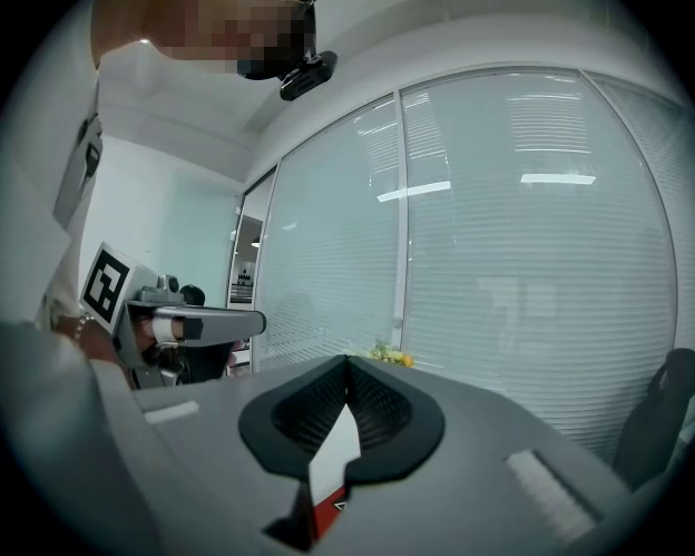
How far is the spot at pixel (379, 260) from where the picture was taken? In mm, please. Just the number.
623
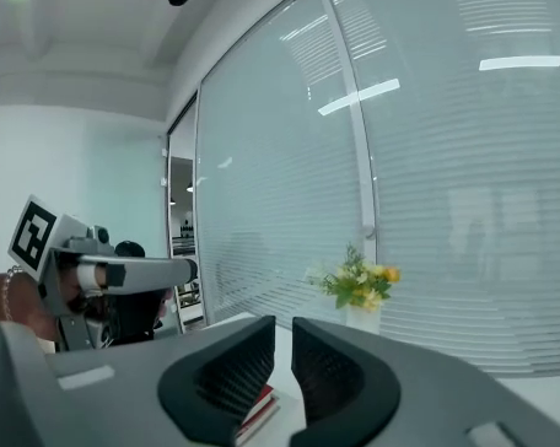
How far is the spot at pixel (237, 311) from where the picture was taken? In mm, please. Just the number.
901
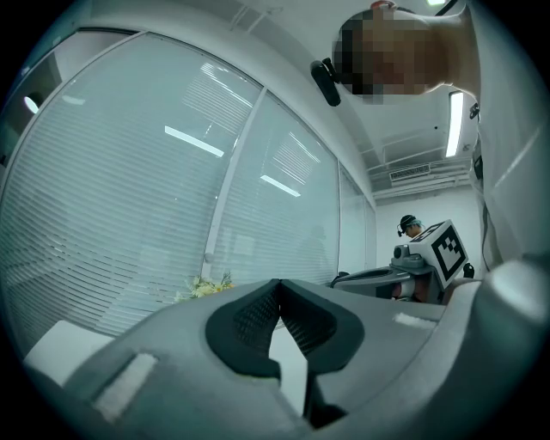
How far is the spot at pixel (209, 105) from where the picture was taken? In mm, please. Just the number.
487
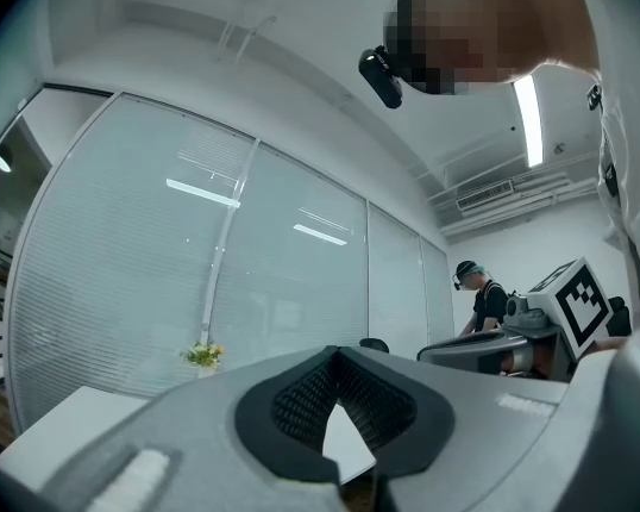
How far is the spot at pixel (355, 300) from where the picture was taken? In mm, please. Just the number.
1292
